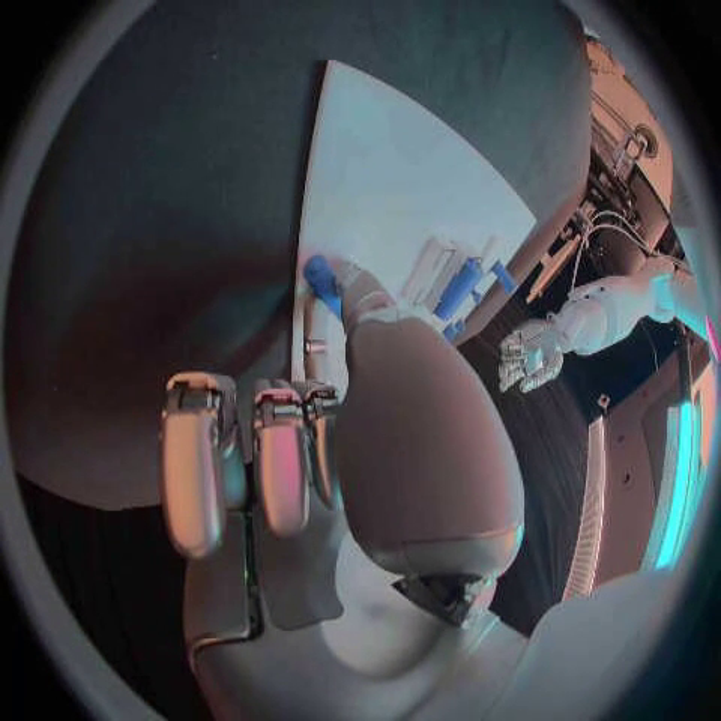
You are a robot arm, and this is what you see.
Please tell me the depth of the white board at pixel (407, 181) as seen from the camera. In inches, please. Approx. 3.9 inches
Please tell me the depth of the spot at pixel (256, 233) as seen from the camera. In inches, please. Approx. 3.2 inches
Please tell me the depth of the spot at pixel (242, 236) as seen from the camera. In inches, please. Approx. 3.1 inches
Please tell me the depth of the spot at pixel (382, 164) as seen from the camera. In inches, please. Approx. 3.3 inches
Please tell me the depth of the spot at pixel (319, 197) as seen from the camera. In inches, please. Approx. 3.3 inches
